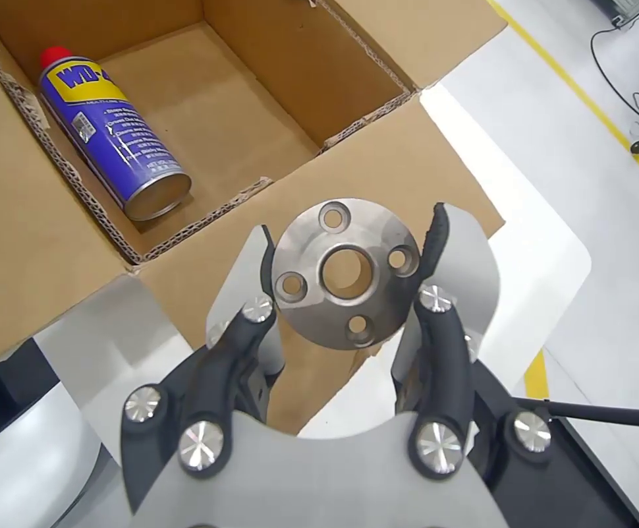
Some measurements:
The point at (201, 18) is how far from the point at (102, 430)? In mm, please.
476mm

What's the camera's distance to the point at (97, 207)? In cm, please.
16.9cm

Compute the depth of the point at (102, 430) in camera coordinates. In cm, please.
28.3cm

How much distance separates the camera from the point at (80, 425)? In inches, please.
19.8in

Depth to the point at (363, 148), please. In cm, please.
21.0cm

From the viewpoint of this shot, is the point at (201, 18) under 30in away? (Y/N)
Y

